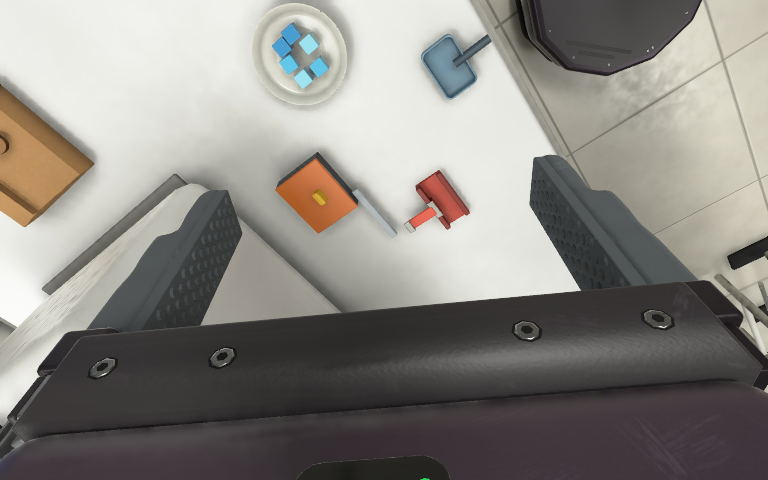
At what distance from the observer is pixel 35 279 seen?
0.943 meters

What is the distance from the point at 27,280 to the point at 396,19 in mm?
941

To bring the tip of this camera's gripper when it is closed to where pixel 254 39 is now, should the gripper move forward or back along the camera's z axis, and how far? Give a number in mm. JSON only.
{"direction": "forward", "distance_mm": 508}

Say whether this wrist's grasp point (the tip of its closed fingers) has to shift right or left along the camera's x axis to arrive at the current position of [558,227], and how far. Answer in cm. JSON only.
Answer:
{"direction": "right", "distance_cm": 5.6}

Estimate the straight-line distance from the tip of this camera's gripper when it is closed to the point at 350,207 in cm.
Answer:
66.0

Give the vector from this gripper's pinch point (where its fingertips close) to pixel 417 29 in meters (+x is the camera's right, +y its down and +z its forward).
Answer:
(0.054, -0.319, 0.529)

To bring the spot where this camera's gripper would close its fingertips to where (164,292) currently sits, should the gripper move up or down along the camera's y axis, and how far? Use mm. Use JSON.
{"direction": "down", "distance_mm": 30}

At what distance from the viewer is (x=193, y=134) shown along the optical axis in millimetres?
777

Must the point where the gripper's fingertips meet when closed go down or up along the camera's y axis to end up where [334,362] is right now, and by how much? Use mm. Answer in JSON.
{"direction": "down", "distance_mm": 36}

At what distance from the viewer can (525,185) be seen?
2.766 ft

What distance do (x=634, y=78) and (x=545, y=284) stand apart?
112.1cm

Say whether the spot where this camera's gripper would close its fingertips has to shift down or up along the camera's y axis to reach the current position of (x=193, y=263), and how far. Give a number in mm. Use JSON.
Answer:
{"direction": "down", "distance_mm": 23}

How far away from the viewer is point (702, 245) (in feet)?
6.704

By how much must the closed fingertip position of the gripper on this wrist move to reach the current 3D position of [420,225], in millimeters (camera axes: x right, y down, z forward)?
(75, -13, 724)

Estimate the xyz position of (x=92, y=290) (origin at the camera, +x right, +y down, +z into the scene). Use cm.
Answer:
(-36.2, 6.3, 54.0)

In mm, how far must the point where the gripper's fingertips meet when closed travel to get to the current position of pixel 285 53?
605

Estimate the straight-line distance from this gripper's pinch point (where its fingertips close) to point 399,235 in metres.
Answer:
0.737

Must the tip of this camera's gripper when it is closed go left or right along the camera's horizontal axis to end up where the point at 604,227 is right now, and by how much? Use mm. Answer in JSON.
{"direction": "right", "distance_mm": 59}

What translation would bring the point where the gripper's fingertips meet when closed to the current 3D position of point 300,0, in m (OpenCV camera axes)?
(-0.127, -0.351, 0.505)

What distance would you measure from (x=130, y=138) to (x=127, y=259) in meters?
0.299
